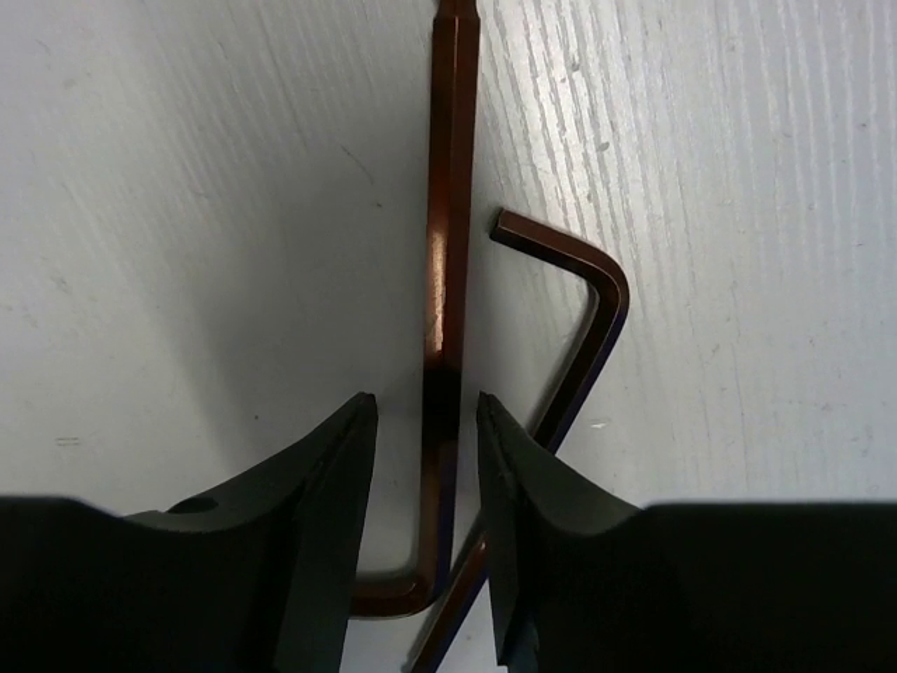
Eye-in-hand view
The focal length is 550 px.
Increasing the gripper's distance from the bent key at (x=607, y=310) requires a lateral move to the left.
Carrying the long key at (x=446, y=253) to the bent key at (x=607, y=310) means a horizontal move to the right in the frame.
